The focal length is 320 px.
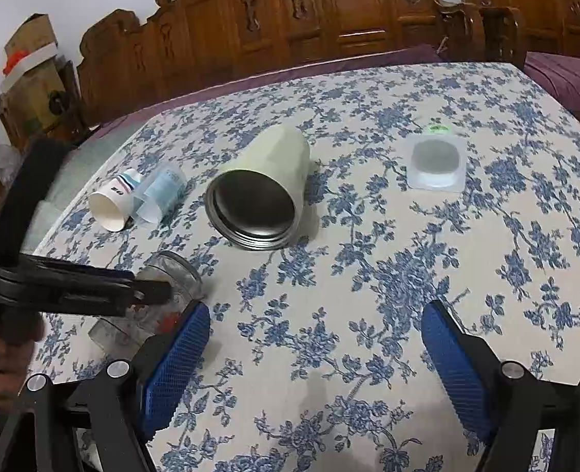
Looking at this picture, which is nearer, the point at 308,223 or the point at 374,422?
the point at 374,422

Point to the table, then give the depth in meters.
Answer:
[547, 235], 0.221 meters

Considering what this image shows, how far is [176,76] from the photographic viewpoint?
4.647 ft

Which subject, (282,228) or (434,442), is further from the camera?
(282,228)

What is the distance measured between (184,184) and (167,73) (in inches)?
53.54

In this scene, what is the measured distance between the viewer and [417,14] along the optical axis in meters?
0.98

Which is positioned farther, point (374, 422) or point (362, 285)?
point (362, 285)

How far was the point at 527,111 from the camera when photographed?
370 mm

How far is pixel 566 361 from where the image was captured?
0.14 metres

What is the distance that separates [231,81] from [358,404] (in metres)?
1.47

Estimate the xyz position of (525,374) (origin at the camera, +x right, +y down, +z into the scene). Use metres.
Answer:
(0.065, 0.040, 0.065)

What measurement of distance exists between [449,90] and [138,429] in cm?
61.1

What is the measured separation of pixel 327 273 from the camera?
0.27 m

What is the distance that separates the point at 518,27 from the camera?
50.5 centimetres

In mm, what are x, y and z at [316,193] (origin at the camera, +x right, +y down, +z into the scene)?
(30, -48, 358)

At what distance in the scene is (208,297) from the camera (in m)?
0.29

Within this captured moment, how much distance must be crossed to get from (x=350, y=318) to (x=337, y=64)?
114.6 cm

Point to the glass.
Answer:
(153, 302)

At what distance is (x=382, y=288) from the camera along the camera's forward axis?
0.805 feet
